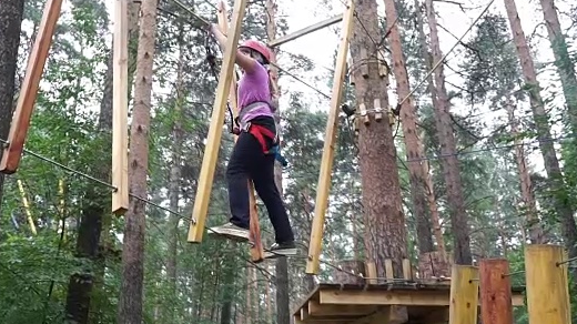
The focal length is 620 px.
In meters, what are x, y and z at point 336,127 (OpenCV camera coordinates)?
(0.34, -0.25, 4.42)

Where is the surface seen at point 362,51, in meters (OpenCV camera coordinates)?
(0.69, -1.03, 5.86)

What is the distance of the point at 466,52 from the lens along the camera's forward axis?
1649 centimetres

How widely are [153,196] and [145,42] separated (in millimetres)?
10784

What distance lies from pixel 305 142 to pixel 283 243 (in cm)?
1227

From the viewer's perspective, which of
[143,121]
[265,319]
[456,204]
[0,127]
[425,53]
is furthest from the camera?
[265,319]

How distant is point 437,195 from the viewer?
17178 mm

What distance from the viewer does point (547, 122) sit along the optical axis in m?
9.67

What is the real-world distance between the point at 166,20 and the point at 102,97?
12.0 feet

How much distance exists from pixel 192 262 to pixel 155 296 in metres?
4.54

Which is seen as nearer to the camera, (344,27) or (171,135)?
(344,27)

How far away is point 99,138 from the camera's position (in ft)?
28.5

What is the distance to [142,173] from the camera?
8.43 m

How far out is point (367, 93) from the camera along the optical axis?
227 inches

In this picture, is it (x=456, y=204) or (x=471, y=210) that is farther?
(x=471, y=210)

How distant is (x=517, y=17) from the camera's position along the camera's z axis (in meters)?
12.7

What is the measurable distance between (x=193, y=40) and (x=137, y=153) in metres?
4.75

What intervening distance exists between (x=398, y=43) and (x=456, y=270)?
10377 millimetres

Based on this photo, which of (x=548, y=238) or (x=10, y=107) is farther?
(x=548, y=238)

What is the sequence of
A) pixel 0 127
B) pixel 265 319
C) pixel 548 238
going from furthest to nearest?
pixel 265 319, pixel 548 238, pixel 0 127

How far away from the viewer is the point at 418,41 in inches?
684

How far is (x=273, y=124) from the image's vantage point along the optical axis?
13.2 feet

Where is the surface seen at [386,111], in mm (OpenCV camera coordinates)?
(882, -454, 5641)
